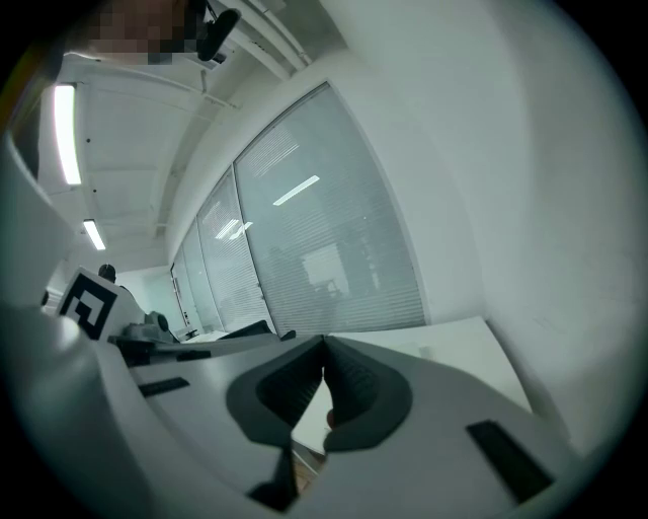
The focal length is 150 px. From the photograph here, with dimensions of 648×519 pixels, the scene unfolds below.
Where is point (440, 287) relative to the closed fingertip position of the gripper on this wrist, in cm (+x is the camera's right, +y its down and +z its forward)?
(52.3, 7.0, 47.0)

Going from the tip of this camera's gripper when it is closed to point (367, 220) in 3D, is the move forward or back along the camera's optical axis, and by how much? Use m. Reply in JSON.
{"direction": "forward", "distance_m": 0.624}

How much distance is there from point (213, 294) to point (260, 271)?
1.08m

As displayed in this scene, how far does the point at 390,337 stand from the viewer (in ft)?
2.10

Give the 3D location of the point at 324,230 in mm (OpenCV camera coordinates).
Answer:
(-2, -163, 845)

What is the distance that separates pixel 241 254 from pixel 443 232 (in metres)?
1.41

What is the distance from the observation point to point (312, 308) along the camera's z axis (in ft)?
3.10

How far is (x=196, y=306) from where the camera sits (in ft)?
6.78

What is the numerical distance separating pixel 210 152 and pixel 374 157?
6.757 ft

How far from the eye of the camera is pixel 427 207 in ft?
1.89

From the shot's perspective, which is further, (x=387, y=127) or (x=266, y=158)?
(x=266, y=158)

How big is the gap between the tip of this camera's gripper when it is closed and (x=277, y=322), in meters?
1.16

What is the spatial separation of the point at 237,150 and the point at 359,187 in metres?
1.27

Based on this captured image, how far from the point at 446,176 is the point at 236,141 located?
1728 mm

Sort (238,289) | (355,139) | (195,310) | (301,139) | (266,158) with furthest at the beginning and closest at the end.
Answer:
(195,310), (238,289), (266,158), (301,139), (355,139)

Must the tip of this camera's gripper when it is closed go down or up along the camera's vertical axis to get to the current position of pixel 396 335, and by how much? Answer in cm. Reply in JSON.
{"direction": "down", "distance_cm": 30.2}

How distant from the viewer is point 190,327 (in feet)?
7.73

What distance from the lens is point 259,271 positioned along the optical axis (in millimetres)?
1136

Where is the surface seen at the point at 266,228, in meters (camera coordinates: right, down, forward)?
(-0.419, -0.224, 1.050)

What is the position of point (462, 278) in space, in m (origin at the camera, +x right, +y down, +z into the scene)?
(0.592, 0.080, 0.523)

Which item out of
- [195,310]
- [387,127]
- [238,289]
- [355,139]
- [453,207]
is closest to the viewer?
[453,207]

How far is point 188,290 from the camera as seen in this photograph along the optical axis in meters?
2.20

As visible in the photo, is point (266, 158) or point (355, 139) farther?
point (266, 158)

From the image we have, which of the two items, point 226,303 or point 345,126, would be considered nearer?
point 345,126

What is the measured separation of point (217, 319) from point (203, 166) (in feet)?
6.74

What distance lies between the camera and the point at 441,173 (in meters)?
0.52

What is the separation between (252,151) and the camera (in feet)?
3.49
